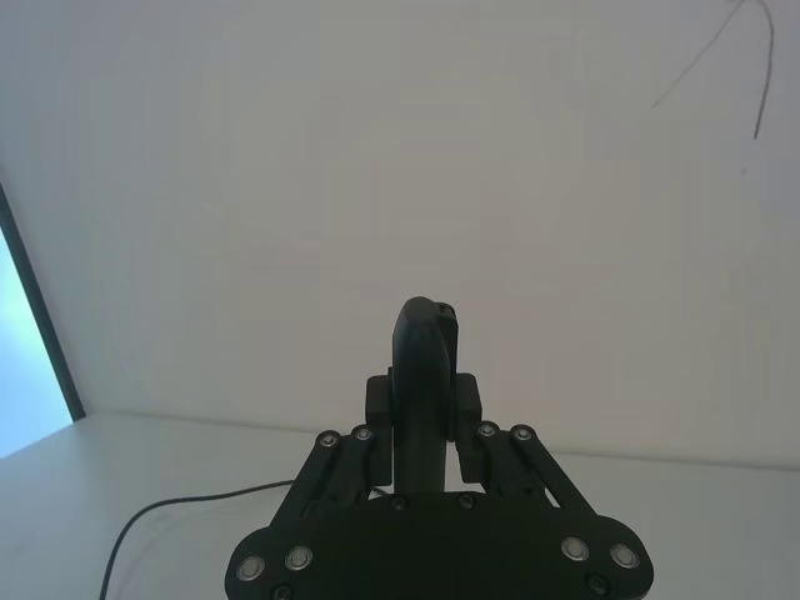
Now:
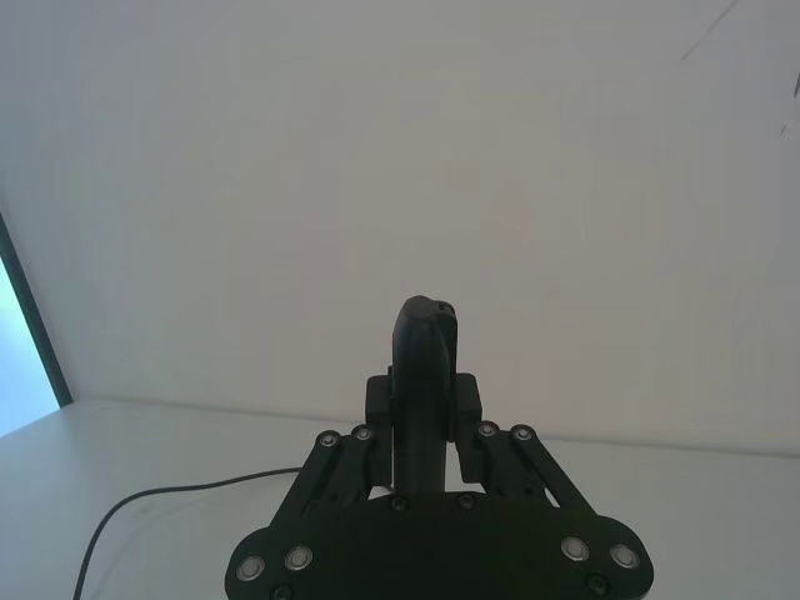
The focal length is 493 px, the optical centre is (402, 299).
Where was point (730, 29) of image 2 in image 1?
[695, 77]
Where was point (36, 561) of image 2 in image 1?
[61, 568]
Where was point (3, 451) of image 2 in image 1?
[21, 464]
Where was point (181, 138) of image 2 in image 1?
[192, 168]
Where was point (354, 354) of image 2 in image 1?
[355, 370]
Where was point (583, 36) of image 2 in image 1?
[564, 81]
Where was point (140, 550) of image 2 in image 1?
[157, 557]
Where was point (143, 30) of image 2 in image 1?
[157, 69]
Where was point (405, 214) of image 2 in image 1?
[403, 240]
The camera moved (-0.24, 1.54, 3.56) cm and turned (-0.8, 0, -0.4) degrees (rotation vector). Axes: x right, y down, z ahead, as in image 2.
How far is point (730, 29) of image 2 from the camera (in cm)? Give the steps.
In image 1: (695, 77)
Lens distortion: small
Corrected for the turn = (695, 77) rotated by (0.8, 0, 0.4) degrees = (698, 71)
Parallax in y = 71 - 29 = 42 px
Pixels from centre = 71 - 299 = -228 px
Depth = (focal length × move down - pixels from centre × move ahead) / parallax = (493 × 1.54 - (-228) × 3.56) / 42 = (759.22 - (-811.68)) / 42 = 1570.9 / 42 = 37.4 cm
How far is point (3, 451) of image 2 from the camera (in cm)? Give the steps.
In image 1: (21, 464)
Lens distortion: small
Corrected for the turn = (21, 464) rotated by (0.8, 0, 0.4) degrees = (22, 454)
Parallax in x = 22 - 3 = 19 px
Pixels from centre = 22 - 402 = -380 px
Depth = (focal length × move right - pixels from centre × move ahead) / parallax = (493 × (-0.24) - (-380) × 3.56) / 19 = (-118.32 - (-1352.8)) / 19 = 1234.48 / 19 = 65.0 cm
